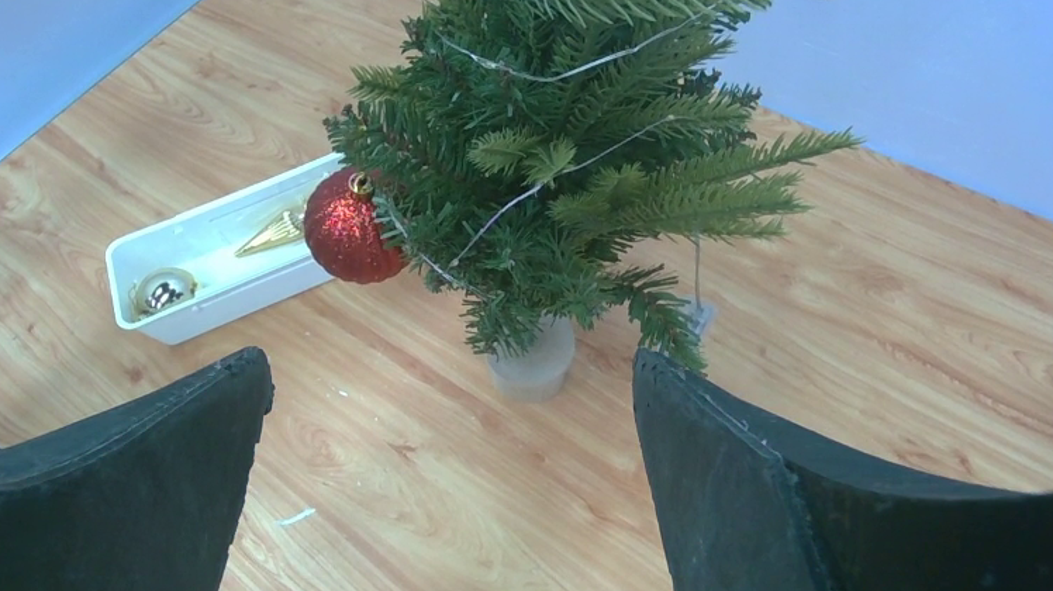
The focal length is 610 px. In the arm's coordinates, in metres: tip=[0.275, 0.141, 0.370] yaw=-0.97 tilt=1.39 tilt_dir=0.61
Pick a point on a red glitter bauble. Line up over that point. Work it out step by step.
Red glitter bauble: at (342, 231)
Where the gripper would land: (495, 543)
Error right in the image ≈ -0.058 m
Error up in the image ≈ 0.103 m
Image right, in the arm's axes = (cos(yaw), sin(yaw)) = (cos(-0.97), sin(-0.97)) = (0.565, -0.825)
Image up, in the arm's axes = (-sin(yaw), cos(yaw)) = (0.825, 0.565)
Move = error right × image right + error up × image up = -0.058 × (0.565, -0.825) + 0.103 × (0.825, 0.565) = (0.052, 0.106) m
Goal = tip + move = (0.275, 0.141) + (0.052, 0.106) = (0.327, 0.247) m
Length of the move = √(0.052² + 0.106²) = 0.118 m
Lined up before moving (within 0.02 m)? 0.118 ≥ 0.02, so no
